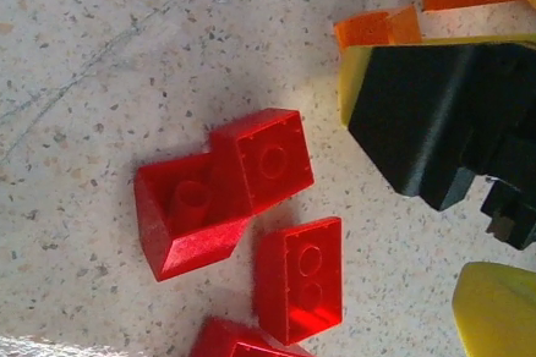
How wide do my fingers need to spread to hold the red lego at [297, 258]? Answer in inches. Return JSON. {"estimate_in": 1.5}
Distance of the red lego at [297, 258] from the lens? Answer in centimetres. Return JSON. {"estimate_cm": 19.2}
